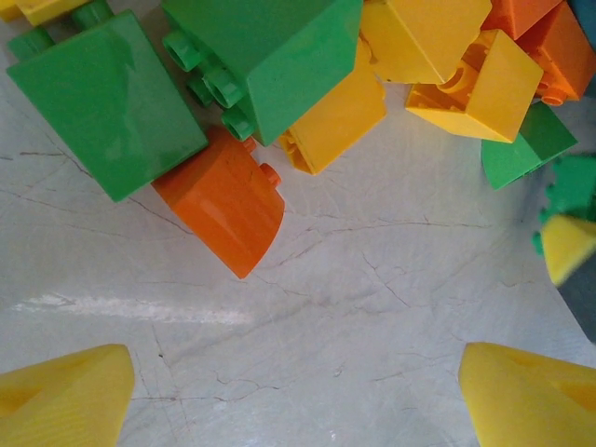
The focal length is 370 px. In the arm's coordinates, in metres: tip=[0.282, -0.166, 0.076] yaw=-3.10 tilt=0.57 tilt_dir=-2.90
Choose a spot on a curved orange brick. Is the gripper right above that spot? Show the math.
Curved orange brick: pixel (222, 195)
Where the gripper would land: (213, 274)
Gap right in the picture ≈ -0.005 m (measured parallel to the ground, though from here the point appears right of the landing spot)
Gap up in the picture ≈ 0.039 m
Picture right, in the arm's axes = (cos(yaw), sin(yaw)) = (cos(-3.10), sin(-3.10)) = (-0.999, -0.042)
Picture up, in the arm's axes = (-sin(yaw), cos(yaw)) = (0.042, -0.999)
Move = gap right × picture right + gap up × picture up = -0.005 × (-0.999, -0.042) + 0.039 × (0.042, -0.999) = (0.007, -0.039) m
Goal = tip + move = (0.282, -0.166) + (0.007, -0.039) = (0.289, -0.205) m
Distance to move = √(0.007² + (-0.039)²) = 0.040 m
Lined up (within 0.02 m)? 0.040 ≥ 0.02, so no
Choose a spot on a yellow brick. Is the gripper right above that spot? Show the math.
Yellow brick: pixel (419, 39)
Where the gripper would land: (213, 274)
Gap right in the picture ≈ 0.060 m
Gap up in the picture ≈ 0.081 m
Picture right, in the arm's axes = (cos(yaw), sin(yaw)) = (cos(-3.10), sin(-3.10)) = (-0.999, -0.042)
Picture up, in the arm's axes = (-sin(yaw), cos(yaw)) = (0.042, -0.999)
Move = gap right × picture right + gap up × picture up = 0.060 × (-0.999, -0.042) + 0.081 × (0.042, -0.999) = (-0.057, -0.083) m
Goal = tip + move = (0.282, -0.166) + (-0.057, -0.083) = (0.225, -0.249) m
Distance to move = √((-0.057)² + (-0.083)²) = 0.101 m
Lined up (within 0.02 m)? 0.101 ≥ 0.02, so no
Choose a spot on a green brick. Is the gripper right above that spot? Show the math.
Green brick: pixel (265, 58)
Where the gripper would land: (213, 274)
Gap right in the picture ≈ 0.001 m
Gap up in the picture ≈ 0.072 m
Picture right, in the arm's axes = (cos(yaw), sin(yaw)) = (cos(-3.10), sin(-3.10)) = (-0.999, -0.042)
Picture up, in the arm's axes = (-sin(yaw), cos(yaw)) = (0.042, -0.999)
Move = gap right × picture right + gap up × picture up = 0.001 × (-0.999, -0.042) + 0.072 × (0.042, -0.999) = (0.002, -0.072) m
Goal = tip + move = (0.282, -0.166) + (0.002, -0.072) = (0.284, -0.238) m
Distance to move = √(0.002² + (-0.072)²) = 0.072 m
Lined up (within 0.02 m)? 0.072 ≥ 0.02, so no
